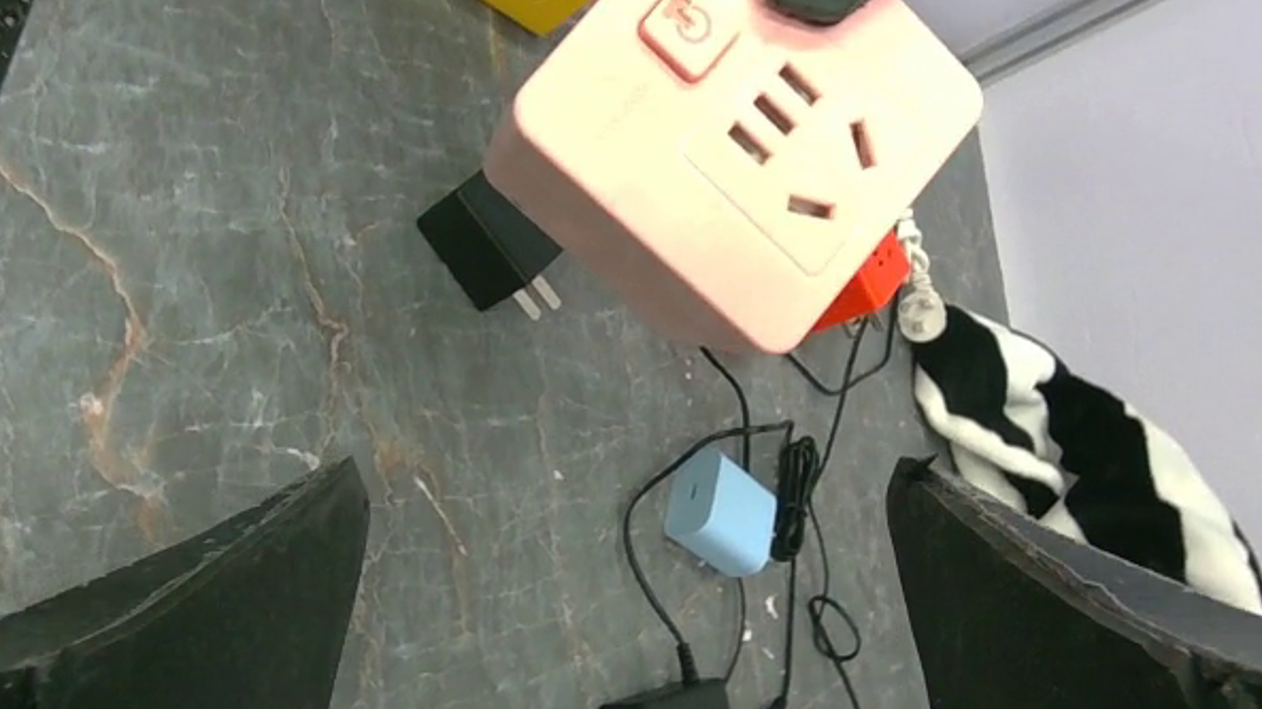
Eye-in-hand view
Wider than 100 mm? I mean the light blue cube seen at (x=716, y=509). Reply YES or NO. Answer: NO.
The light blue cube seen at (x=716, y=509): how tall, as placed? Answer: It stands 27 mm high.
